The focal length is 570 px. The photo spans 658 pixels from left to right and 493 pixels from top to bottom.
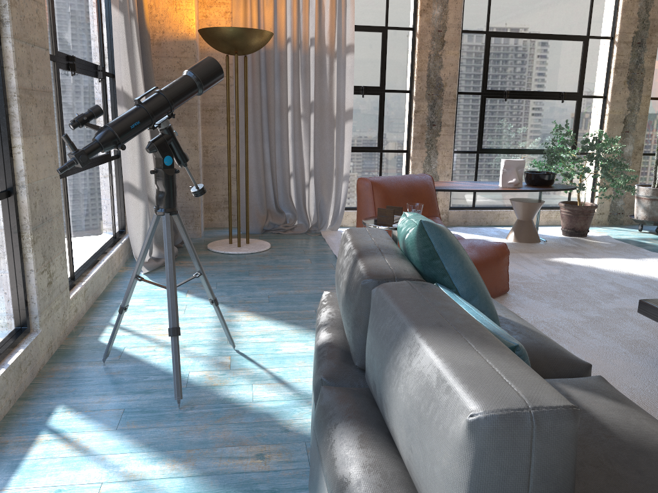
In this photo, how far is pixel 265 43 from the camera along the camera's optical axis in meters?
4.71

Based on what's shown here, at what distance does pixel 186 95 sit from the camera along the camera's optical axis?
2382mm

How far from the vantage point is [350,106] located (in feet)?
18.8

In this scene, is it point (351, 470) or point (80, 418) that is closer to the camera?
point (351, 470)

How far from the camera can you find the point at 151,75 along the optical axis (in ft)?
14.6

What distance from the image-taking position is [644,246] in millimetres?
5514

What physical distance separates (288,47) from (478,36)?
6.67 ft

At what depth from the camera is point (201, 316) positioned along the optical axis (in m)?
3.34

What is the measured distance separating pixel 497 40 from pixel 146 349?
4.98 m

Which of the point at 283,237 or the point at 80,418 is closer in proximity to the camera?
the point at 80,418

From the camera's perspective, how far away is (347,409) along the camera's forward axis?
156 centimetres

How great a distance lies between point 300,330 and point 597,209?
4787 millimetres

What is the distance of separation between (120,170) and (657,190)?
531 centimetres

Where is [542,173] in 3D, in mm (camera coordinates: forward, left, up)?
(5748, -2149, 736)

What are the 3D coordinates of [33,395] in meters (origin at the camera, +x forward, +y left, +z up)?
(2.37, 1.23, -0.62)

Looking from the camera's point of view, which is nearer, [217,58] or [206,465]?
[206,465]

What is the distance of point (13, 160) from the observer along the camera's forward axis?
244 centimetres

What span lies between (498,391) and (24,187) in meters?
2.24

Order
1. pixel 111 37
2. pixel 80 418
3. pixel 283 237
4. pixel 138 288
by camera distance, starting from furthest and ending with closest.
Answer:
pixel 283 237 → pixel 111 37 → pixel 138 288 → pixel 80 418

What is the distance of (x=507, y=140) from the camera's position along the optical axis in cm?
631

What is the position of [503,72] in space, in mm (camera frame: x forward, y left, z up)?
(6130, -1877, 1877)

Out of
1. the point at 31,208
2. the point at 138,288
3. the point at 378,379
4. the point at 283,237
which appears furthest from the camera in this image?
the point at 283,237

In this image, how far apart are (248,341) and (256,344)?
0.06m
